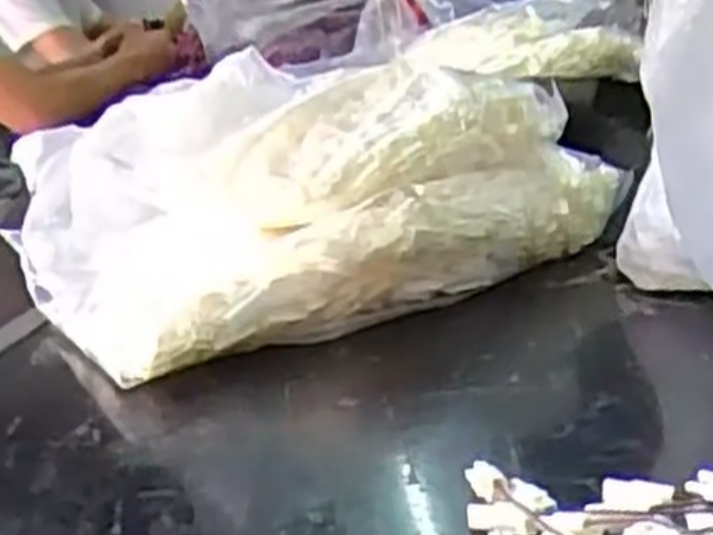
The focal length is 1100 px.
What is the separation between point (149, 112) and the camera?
33.57 inches

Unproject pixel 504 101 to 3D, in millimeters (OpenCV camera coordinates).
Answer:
(90, -101, 684)

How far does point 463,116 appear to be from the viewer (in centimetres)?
68.3

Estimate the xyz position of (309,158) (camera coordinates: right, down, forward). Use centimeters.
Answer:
(-3.0, -6.8, 70.2)

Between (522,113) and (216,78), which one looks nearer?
(522,113)

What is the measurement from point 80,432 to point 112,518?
0.103m

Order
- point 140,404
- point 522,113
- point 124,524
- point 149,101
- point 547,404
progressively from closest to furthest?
1. point 124,524
2. point 547,404
3. point 140,404
4. point 522,113
5. point 149,101

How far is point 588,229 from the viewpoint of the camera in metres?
0.722

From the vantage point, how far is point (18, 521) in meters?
0.470

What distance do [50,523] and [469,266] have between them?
0.975ft

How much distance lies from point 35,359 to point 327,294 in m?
0.215

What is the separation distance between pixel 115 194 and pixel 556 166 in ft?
1.095

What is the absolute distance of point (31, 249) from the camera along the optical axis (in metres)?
0.810

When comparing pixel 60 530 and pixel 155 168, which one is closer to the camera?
pixel 60 530

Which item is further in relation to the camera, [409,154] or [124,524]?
[409,154]

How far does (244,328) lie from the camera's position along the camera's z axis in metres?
0.608

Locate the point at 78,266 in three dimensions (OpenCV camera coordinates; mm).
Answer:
(-192, -1, 764)

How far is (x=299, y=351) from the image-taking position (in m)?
0.638

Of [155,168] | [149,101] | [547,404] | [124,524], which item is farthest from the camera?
[149,101]

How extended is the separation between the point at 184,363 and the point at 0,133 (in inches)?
61.16

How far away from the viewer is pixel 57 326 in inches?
28.23

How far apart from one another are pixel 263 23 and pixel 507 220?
1580 mm

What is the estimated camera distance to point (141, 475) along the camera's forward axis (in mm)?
497
